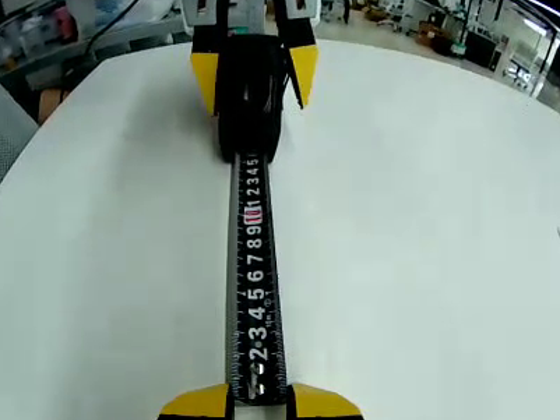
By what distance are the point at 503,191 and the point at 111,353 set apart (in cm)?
34.5

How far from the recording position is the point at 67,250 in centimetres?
16.0

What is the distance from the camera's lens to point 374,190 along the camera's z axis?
0.695ft

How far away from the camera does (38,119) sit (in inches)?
29.52

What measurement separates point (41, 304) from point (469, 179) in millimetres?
355

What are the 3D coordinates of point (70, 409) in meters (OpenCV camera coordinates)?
(-0.107, 0.098, 0.096)

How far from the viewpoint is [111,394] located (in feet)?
0.35

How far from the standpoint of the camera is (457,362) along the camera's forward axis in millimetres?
128

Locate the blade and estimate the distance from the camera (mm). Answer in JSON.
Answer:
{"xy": [256, 281], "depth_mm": 141}

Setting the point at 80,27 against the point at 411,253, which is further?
the point at 80,27

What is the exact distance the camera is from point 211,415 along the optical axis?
2.82 inches

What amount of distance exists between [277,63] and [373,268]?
0.15m

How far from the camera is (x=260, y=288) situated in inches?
5.45

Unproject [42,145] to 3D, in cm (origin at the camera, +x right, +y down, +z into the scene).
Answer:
(-25.9, -8.2, 24.5)

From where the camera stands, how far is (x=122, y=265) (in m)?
0.16

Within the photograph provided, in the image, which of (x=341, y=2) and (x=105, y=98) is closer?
(x=105, y=98)

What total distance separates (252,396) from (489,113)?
0.50 m
